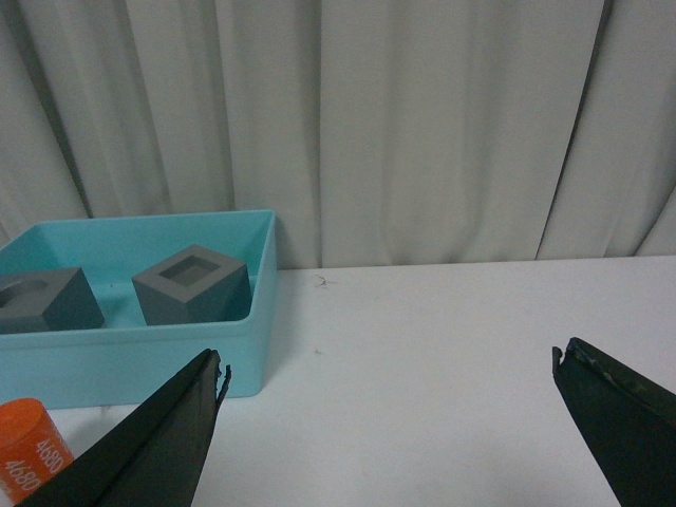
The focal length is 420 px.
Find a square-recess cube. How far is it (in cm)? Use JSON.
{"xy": [195, 285], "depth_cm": 44.5}
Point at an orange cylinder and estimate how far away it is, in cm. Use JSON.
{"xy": [34, 451], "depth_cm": 30.5}
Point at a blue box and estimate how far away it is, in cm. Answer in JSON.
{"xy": [116, 363], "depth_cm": 38.2}
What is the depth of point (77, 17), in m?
0.429
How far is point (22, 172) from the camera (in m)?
0.527
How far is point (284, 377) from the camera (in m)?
0.446
